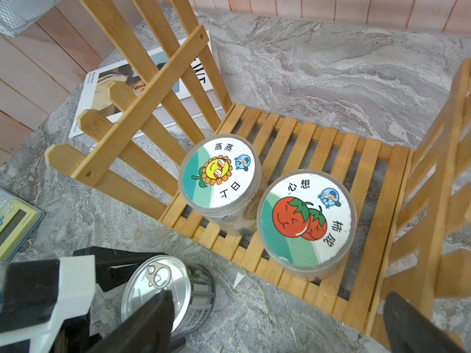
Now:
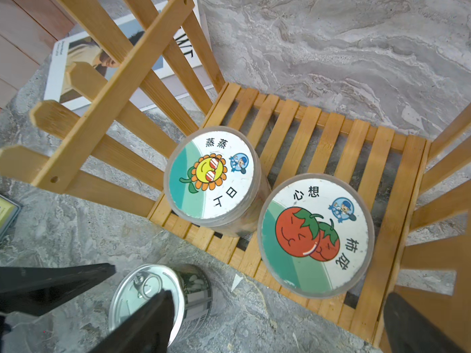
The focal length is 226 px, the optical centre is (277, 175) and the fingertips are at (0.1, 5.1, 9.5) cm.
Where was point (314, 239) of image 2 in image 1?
[305, 222]
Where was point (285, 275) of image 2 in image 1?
[280, 253]
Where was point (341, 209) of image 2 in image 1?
[328, 198]
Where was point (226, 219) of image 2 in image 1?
[230, 208]
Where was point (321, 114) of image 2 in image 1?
[316, 129]
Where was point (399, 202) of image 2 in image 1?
[387, 204]
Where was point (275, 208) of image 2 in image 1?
[272, 198]
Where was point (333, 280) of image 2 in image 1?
[321, 255]
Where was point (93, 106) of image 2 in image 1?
[124, 116]
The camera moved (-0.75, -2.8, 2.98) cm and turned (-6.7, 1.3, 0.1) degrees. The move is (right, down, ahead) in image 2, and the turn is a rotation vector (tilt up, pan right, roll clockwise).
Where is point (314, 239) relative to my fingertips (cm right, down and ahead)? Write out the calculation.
In image 1: (305, 222)
Lens distortion: small
Corrected for the turn = (305, 222) rotated by (6.7, -1.3, -0.1) degrees = (299, 195)
Shift in y = 195 - 239 = -44 px
Pixels from centre = 195 - 175 = 20 px
Depth = (focal length · move down - pixels from centre · move ahead) / shift = (226 · (-2.8) - 20 · 2.98) / (-44) = (-632.8 - 59.6) / (-44) = -692.4 / (-44) = 15.7 cm
Right of the camera ≈ 2.6 cm
Down from the camera ≈ 4.2 cm
From the fingertips = (right, down, depth) - fingertips = (2.6, 4.2, 15.7) - (0.1, 5.1, 9.5) = (2.5, -0.9, 6.2) cm
Between the fingers? no
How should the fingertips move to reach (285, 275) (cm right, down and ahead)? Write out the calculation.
In image 1: (280, 253)
Lens distortion: small
Corrected for the turn = (280, 253) rotated by (6.7, -1.3, -0.1) degrees = (275, 224)
Shift in y = 224 - 275 = -51 px
Pixels from centre = 224 - 175 = 49 px
Depth = (focal length · move down - pixels from centre · move ahead) / shift = (226 · (-2.8) - 49 · 2.98) / (-51) = (-632.8 - 146.02) / (-51) = -778.82 / (-51) = 15.3 cm
Right of the camera ≈ 0.5 cm
Down from the camera ≈ 6.3 cm
From the fingertips = (right, down, depth) - fingertips = (0.5, 6.3, 15.3) - (0.1, 5.1, 9.5) = (0.4, 1.2, 5.8) cm
Between the fingers? no
